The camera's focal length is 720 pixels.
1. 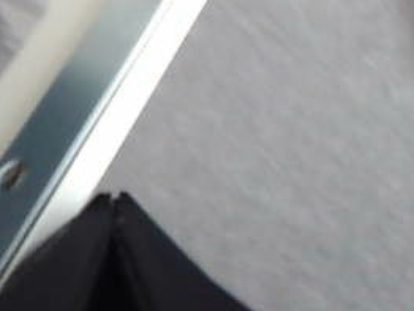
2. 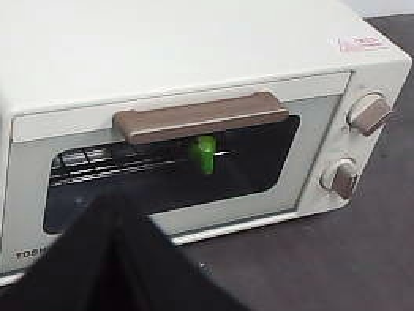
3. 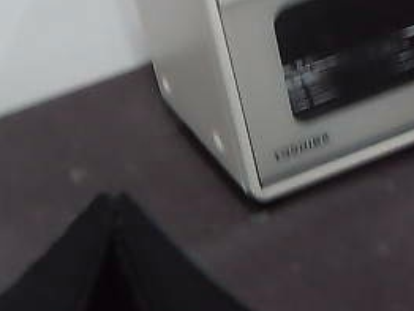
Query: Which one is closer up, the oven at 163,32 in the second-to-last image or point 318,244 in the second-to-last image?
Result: the oven at 163,32 in the second-to-last image
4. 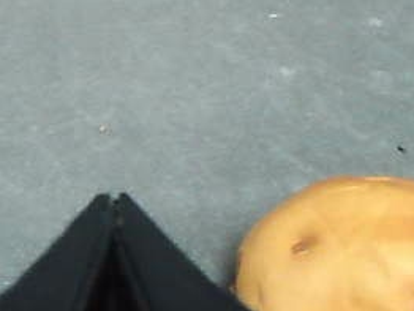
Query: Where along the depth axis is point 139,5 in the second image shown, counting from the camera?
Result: 60.6 centimeters
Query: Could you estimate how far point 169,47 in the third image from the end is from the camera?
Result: 56.0 centimeters
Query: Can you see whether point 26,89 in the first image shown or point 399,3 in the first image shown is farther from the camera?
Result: point 399,3 in the first image shown
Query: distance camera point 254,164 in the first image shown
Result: 31.0 centimeters
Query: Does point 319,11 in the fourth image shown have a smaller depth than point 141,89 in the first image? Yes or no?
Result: no
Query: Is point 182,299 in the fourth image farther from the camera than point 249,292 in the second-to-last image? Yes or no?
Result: no
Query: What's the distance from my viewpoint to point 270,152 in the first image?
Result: 31.3 centimeters
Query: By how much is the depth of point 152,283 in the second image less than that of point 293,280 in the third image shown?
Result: 38.0 centimeters
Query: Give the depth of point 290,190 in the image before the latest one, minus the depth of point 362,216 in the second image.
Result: -26.4 centimeters
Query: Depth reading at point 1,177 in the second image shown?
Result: 49.8 centimeters
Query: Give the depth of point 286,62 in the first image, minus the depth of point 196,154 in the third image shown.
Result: -30.7 centimeters
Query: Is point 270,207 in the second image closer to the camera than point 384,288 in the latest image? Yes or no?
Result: no
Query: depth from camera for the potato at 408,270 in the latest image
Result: 20.6 centimeters
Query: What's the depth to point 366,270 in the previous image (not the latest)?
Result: 47.1 centimeters
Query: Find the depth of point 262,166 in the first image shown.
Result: 31.0 centimeters
